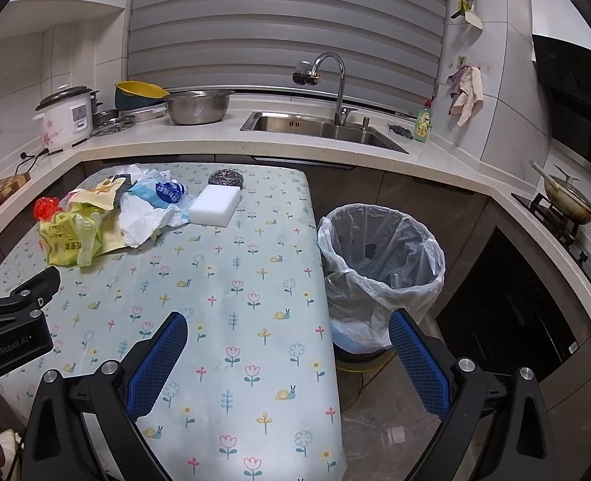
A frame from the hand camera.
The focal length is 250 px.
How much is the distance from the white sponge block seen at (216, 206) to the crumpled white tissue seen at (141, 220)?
Straight line: 5.1 inches.
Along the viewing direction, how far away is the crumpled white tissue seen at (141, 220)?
Around 13.5 inches.
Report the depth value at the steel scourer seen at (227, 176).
Approximately 19.8 inches.
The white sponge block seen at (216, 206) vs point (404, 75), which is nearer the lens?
The white sponge block seen at (216, 206) is closest.
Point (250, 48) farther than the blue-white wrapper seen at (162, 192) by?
The gap is 20.5 inches.
